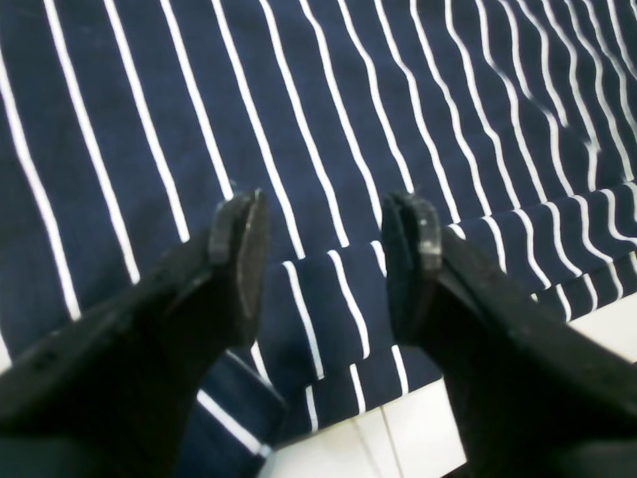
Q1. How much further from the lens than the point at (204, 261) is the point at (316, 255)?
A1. Close to 11.0 centimeters.

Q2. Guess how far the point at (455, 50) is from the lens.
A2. Close to 23.9 centimeters.

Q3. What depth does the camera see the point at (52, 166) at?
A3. That's 16.4 centimeters.

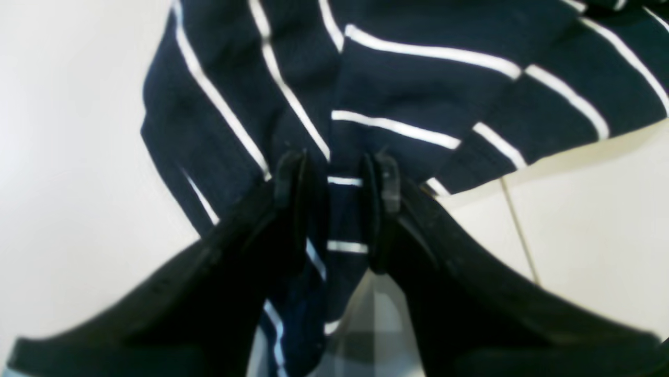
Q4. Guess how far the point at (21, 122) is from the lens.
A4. Close to 12.2 centimeters.

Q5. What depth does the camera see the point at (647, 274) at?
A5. That's 11.7 centimeters.

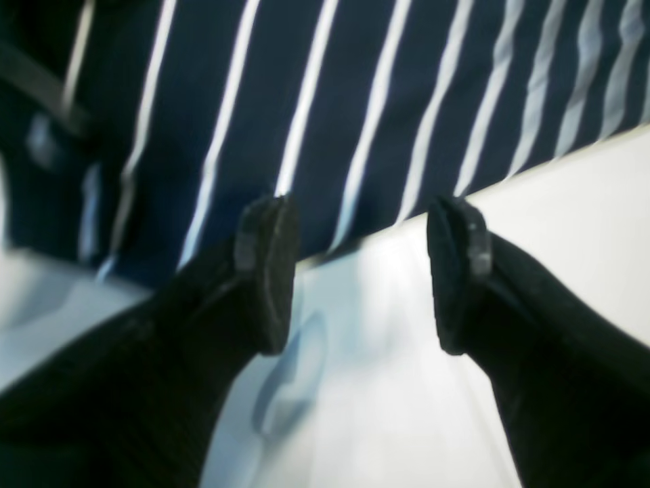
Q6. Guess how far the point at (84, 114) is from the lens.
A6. Close to 13.5 centimeters.

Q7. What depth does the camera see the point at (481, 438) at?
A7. That's 17.5 centimeters.

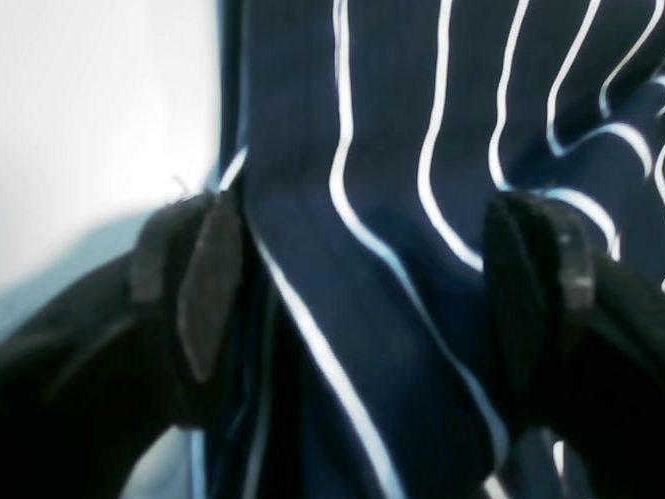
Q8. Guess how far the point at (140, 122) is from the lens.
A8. Close to 13.1 centimeters.

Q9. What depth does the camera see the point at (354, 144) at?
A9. That's 12.5 centimeters.

